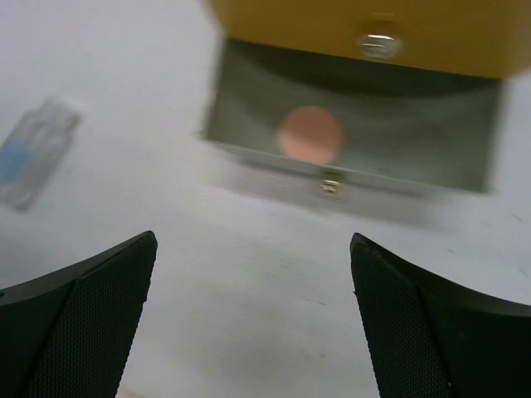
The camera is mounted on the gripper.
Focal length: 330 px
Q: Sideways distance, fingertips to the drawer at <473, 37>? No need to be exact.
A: I'd say 12 cm to the right.
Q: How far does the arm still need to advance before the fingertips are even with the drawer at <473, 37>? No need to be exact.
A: Estimated 11 cm.
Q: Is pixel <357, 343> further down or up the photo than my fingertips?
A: Pixel <357, 343> is further down in the photo.
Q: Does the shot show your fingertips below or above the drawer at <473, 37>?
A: The fingertips appear below the drawer at <473, 37> in the shot.
